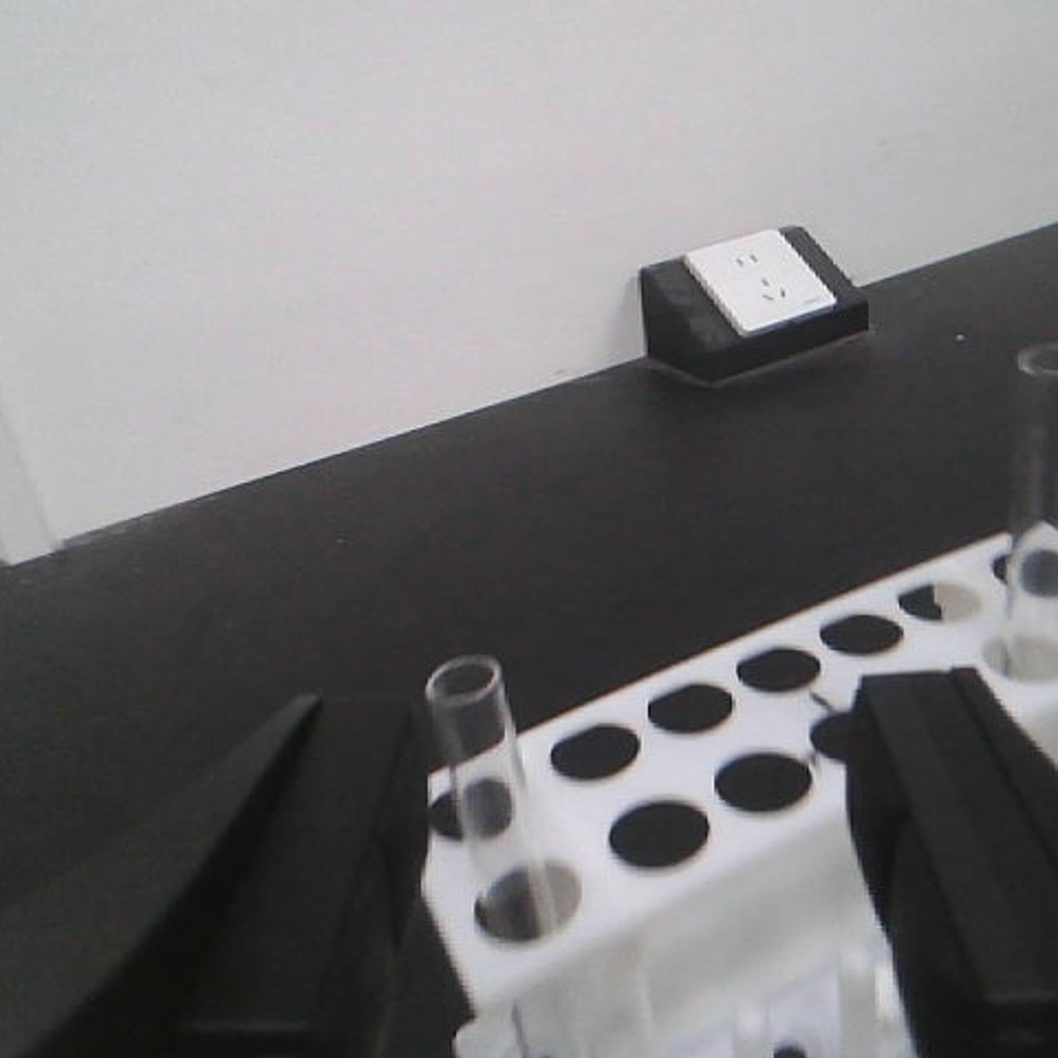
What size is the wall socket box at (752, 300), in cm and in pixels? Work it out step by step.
Real size ~ 15.4 cm
Endpoints: (647, 336), (841, 271)
Size in the image = sqrt((841 - 647)**2 + (336 - 271)**2) = 205 px
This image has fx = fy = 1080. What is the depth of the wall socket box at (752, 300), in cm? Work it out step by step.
Depth = focal length * real size / size in the image = 1080 * 15.4 / 205 = 81.1 cm
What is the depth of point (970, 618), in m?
0.32
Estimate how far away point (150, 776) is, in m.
0.44
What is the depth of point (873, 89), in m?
0.86
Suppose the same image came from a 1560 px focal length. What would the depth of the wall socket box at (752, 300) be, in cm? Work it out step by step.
Depth = focal length * real size / size in the image = 1560 * 15.4 / 205 = 117.2 cm
